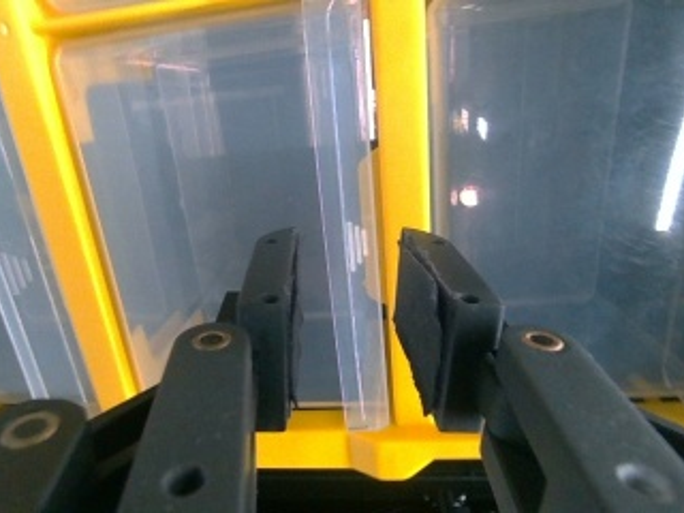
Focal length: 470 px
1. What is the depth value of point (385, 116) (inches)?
4.4 in
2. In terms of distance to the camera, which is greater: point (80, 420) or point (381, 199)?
point (381, 199)
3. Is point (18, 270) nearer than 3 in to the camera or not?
no
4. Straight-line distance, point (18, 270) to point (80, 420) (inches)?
3.8 in
